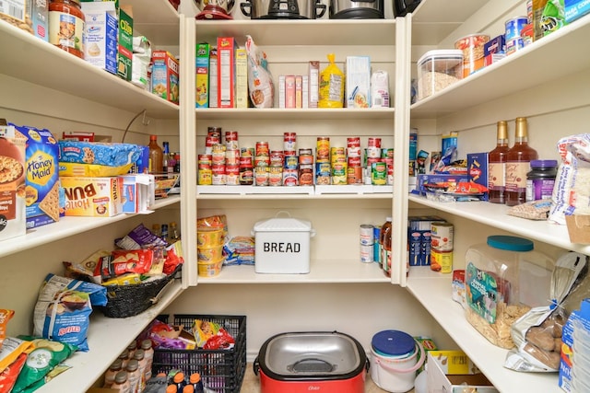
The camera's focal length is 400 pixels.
distance from camera to the box of crackers at pixel (41, 177)? A rough figure will do.

86 centimeters

What distance is the plastic storage container at pixel (504, 284) from the camera at? A rough figure will do.

102 centimeters

How far is the plastic storage container at pixel (504, 284) located from the box of crackers at pixel (41, 177)? A rough figure will do.

113 centimeters

Is point (537, 193) less than 200 centimeters out from the lens?

yes

